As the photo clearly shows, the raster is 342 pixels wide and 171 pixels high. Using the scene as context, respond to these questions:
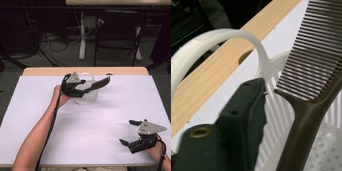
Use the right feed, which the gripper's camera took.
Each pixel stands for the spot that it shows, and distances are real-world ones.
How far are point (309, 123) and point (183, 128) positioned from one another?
19.3 cm

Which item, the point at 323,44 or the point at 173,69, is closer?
the point at 173,69

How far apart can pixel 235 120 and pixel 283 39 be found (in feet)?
0.94

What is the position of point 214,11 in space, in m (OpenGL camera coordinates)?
(-0.375, 0.692, -2.147)

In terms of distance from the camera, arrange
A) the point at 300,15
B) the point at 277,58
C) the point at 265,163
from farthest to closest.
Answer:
the point at 300,15, the point at 265,163, the point at 277,58

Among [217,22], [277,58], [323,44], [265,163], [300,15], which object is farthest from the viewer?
[217,22]

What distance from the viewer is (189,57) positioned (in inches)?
4.26

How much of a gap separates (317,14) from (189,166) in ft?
0.42

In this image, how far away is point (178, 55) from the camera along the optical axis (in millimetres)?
108

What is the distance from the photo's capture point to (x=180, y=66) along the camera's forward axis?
105 millimetres

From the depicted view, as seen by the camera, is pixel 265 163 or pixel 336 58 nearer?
pixel 336 58

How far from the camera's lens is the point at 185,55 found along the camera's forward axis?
0.11 m

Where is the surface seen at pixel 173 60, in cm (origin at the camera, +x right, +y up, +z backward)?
(-3.7, 1.1, -10.7)

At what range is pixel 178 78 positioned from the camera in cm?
10.4

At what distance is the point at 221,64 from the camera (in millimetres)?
361

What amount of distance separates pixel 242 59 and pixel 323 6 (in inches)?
8.39

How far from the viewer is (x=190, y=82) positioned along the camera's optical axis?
1.188 ft

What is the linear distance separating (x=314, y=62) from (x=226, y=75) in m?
0.20

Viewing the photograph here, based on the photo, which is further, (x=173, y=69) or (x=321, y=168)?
(x=321, y=168)

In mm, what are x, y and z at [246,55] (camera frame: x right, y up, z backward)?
(-15, 47, -351)

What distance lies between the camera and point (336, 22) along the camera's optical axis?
0.14 m

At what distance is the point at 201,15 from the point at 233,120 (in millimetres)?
1061

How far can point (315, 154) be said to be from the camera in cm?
19.4
